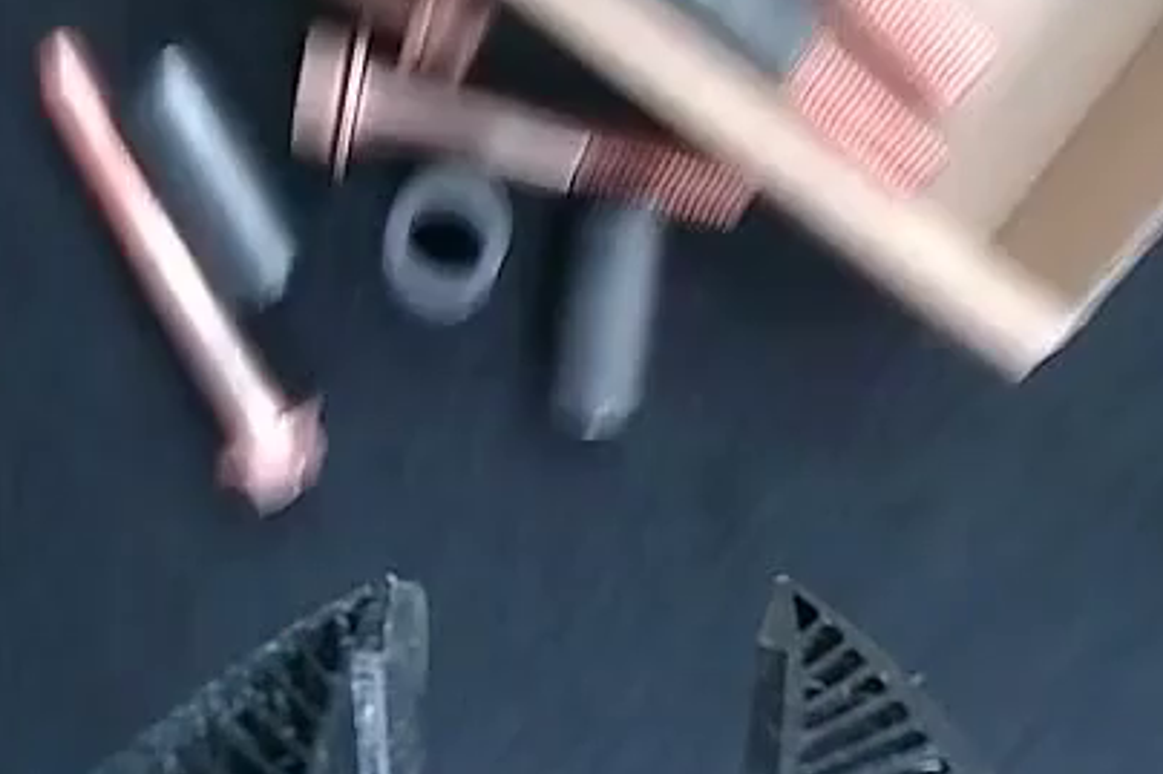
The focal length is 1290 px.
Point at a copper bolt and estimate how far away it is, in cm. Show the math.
Position in the image: (269, 461)
Opposite edges: (76, 34), (295, 497)
Size in the image = √((295 − 76)² + (497 − 34)²) = 512 px
Actual size ≈ 8.4 cm
Distance = focal length × actual size ÷ size in the image = 1290 × 8.4 ÷ 512 = 21.2 cm
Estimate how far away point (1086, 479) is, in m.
0.24
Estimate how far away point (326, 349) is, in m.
0.23
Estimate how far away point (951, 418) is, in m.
0.23
